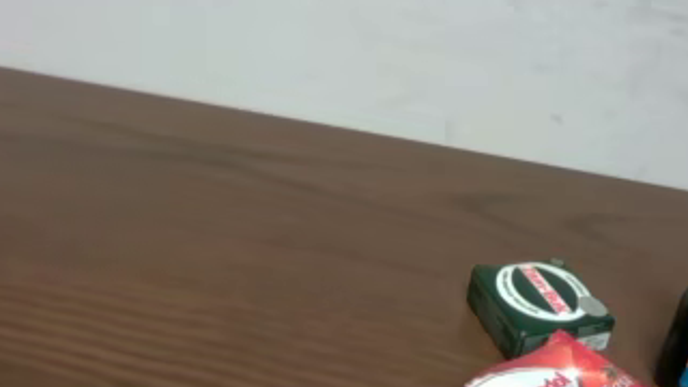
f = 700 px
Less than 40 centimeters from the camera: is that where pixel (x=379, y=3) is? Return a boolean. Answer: false
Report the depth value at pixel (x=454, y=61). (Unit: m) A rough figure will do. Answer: It's 0.58 meters away.
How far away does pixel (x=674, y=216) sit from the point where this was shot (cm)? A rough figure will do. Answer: 53 centimeters or so.
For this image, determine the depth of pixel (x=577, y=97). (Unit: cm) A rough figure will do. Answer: Pixel (x=577, y=97) sits about 56 centimeters away.
